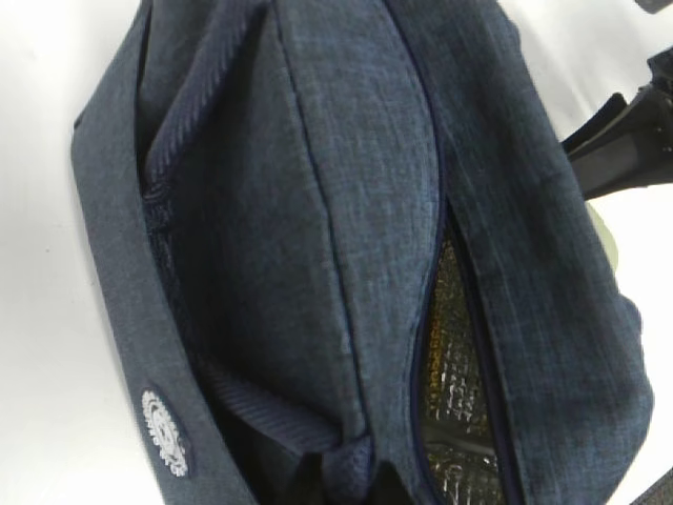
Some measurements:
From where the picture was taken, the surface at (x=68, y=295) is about 11.0in away.
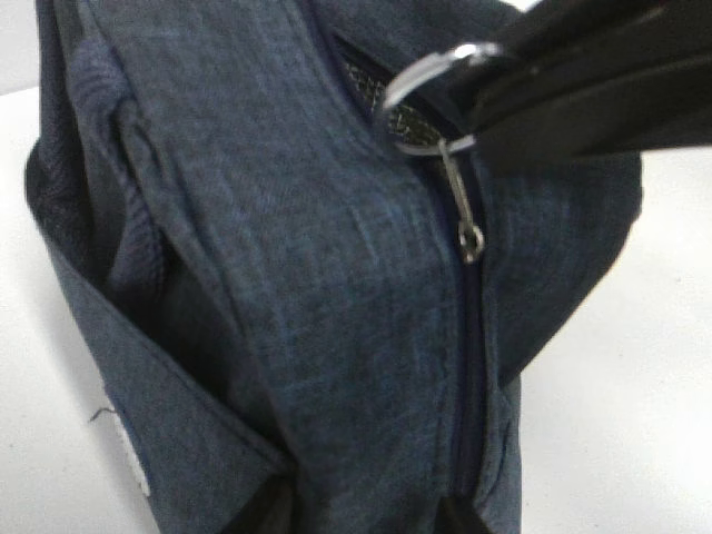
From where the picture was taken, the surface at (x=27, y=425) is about 10.0in away.
